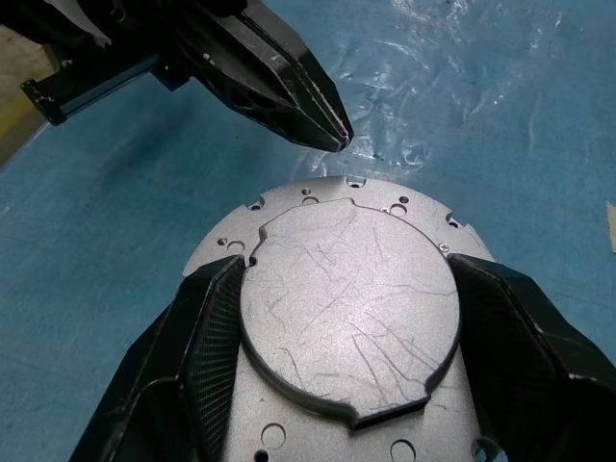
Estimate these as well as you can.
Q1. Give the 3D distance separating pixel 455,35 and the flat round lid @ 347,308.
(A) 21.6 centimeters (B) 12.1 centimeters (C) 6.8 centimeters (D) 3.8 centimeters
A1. A

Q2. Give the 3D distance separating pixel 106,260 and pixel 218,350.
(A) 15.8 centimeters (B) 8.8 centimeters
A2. B

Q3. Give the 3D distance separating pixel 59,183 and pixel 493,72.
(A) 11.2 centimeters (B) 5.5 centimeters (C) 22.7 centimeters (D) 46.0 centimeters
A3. C

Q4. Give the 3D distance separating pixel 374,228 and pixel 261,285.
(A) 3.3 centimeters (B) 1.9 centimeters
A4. A

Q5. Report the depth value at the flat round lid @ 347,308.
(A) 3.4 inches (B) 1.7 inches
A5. A

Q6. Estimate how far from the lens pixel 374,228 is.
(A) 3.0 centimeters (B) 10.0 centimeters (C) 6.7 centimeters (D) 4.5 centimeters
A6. B

